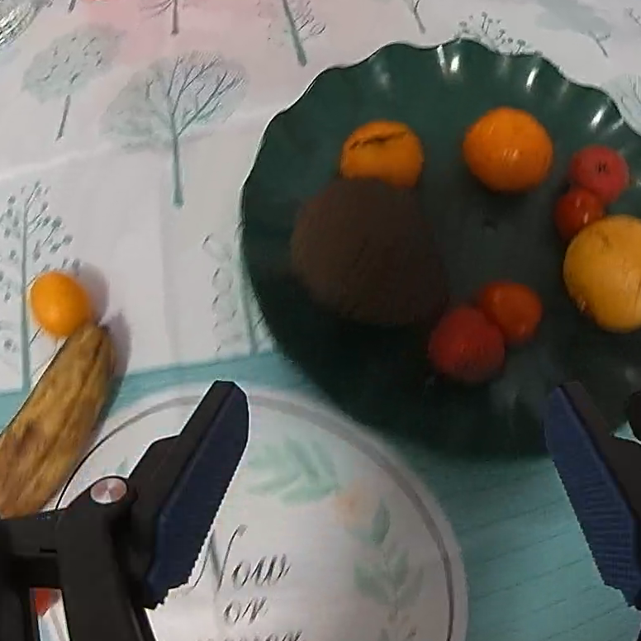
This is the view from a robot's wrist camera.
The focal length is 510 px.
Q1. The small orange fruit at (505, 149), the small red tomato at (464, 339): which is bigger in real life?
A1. the small orange fruit

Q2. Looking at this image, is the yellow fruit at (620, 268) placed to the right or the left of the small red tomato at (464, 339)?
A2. right

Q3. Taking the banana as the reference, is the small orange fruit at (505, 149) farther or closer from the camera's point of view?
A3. farther

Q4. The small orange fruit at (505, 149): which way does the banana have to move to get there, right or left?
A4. right

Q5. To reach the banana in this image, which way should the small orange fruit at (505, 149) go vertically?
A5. down

